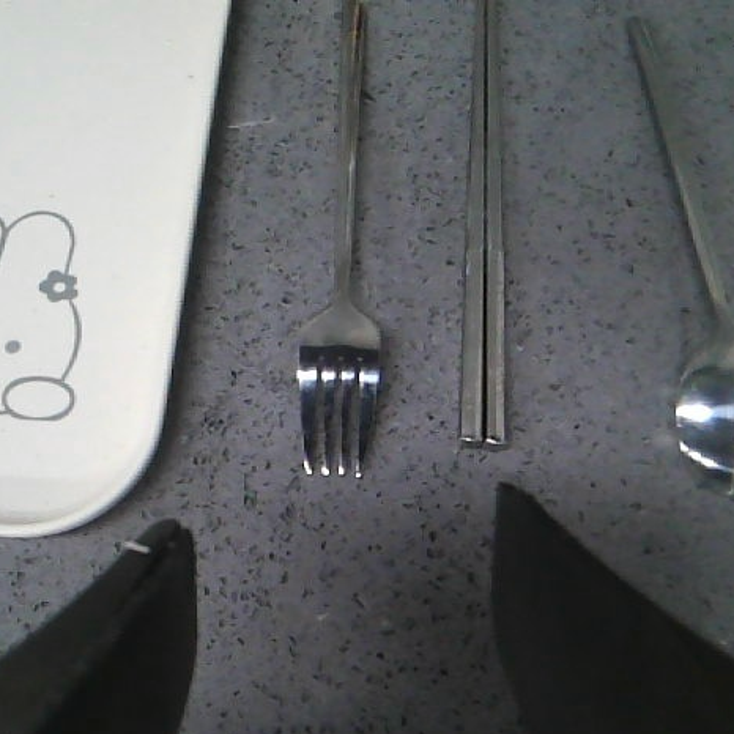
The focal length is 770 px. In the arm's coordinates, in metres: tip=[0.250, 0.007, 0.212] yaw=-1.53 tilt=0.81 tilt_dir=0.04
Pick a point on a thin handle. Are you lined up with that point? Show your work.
Thin handle: at (659, 90)
Where the gripper would land, going straight down: (353, 645)
Offset right in the image ≈ 0.116 m
Offset up in the image ≈ 0.187 m
Image right, in the arm's axes = (cos(yaw), sin(yaw)) = (cos(-1.53), sin(-1.53)) = (0.041, -0.999)
Image up, in the arm's axes = (-sin(yaw), cos(yaw)) = (0.999, 0.041)
Move = offset right × image right + offset up × image up = 0.116 × (0.041, -0.999) + 0.187 × (0.999, 0.041) = (0.192, -0.108) m
Goal = tip + move = (0.250, 0.007) + (0.192, -0.108) = (0.442, -0.101) m
Length of the move = √(0.192² + (-0.108)²) = 0.220 m
Lined up (within 0.02 m)? 0.220 ≥ 0.02, so no
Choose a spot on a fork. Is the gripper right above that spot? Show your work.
Fork: at (341, 339)
Where the gripper would land, going straight down: (353, 645)
Offset right in the image ≈ -0.002 m
Offset up in the image ≈ 0.083 m
Image right, in the arm's axes = (cos(yaw), sin(yaw)) = (cos(-1.53), sin(-1.53)) = (0.041, -0.999)
Image up, in the arm's axes = (-sin(yaw), cos(yaw)) = (0.999, 0.041)
Move = offset right × image right + offset up × image up = -0.002 × (0.041, -0.999) + 0.083 × (0.999, 0.041) = (0.083, 0.005) m
Goal = tip + move = (0.250, 0.007) + (0.083, 0.005) = (0.333, 0.012) m
Length of the move = √(0.083² + 0.005²) = 0.083 m
Lined up (within 0.02 m)? 0.083 ≥ 0.02, so no
